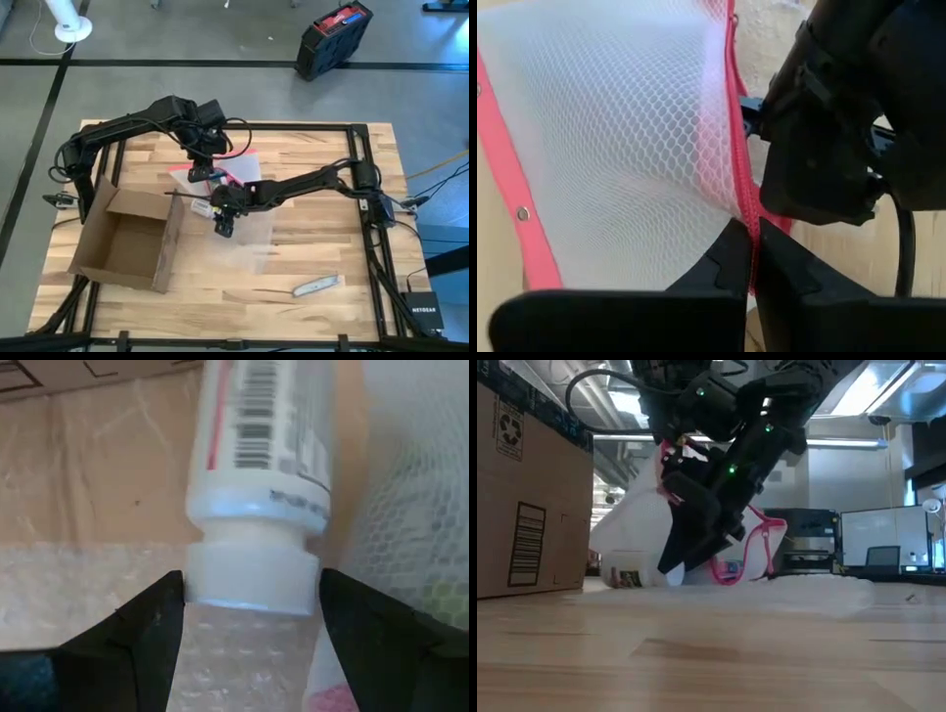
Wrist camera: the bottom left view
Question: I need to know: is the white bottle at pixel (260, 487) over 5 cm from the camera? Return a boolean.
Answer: True

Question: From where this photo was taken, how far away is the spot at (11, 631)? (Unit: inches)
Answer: About 5.2 in from the camera.

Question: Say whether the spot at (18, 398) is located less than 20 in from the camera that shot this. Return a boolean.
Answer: True

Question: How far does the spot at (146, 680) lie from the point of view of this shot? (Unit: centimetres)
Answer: Depth: 6.9 cm.

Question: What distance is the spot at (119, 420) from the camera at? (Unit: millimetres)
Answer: 153 mm or so.

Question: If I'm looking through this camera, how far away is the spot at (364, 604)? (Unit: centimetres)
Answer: Looks like 7.8 cm.

